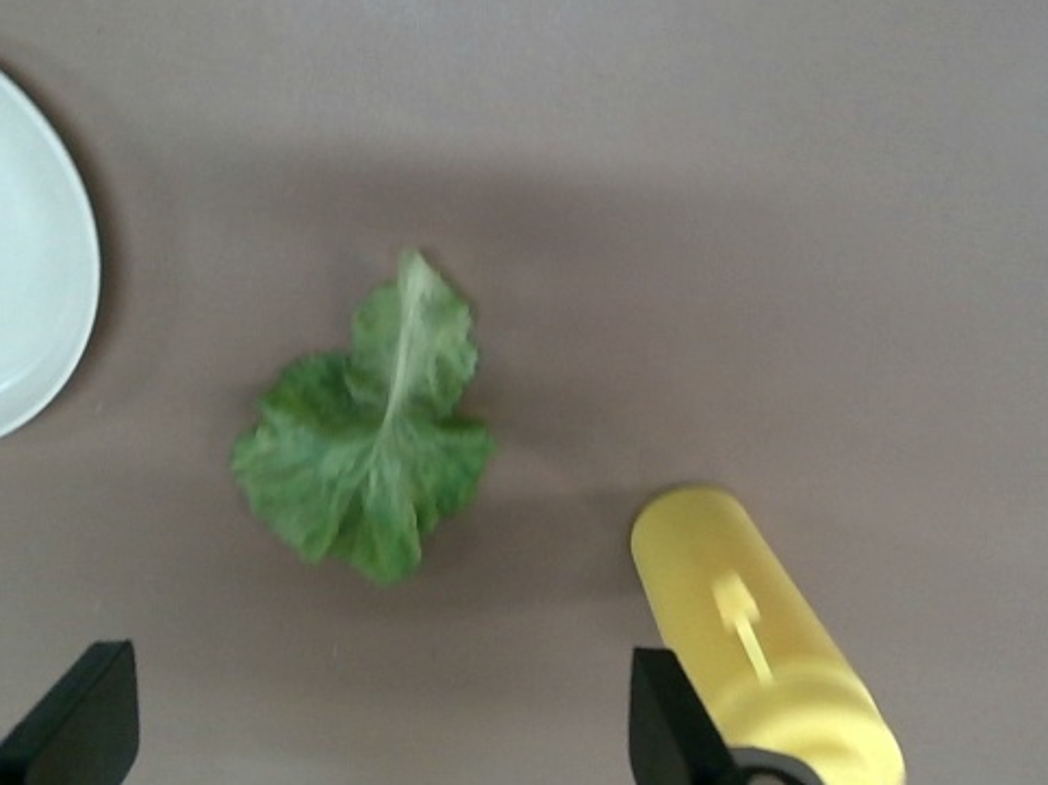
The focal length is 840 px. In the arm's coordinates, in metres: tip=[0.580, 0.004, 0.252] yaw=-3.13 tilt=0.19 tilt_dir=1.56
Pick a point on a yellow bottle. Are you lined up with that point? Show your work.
Yellow bottle: at (777, 688)
Where the gripper would land: (420, 341)
Error right in the picture ≈ 0.124 m
Error up in the picture ≈ -0.089 m
Picture right, in the arm's axes = (cos(yaw), sin(yaw)) = (cos(-3.13), sin(-3.13)) = (-1.000, -0.012)
Picture up, in the arm's axes = (-sin(yaw), cos(yaw)) = (0.012, -1.000)
Move = error right × picture right + error up × picture up = 0.124 × (-1.000, -0.012) + (-0.089) × (0.012, -1.000) = (-0.125, 0.088) m
Target = tip + move = (0.580, 0.004) + (-0.125, 0.088) = (0.455, 0.092) m
Distance to move = √((-0.125)² + 0.088²) = 0.153 m
Lined up (within 0.02 m)? 0.153 ≥ 0.02, so no
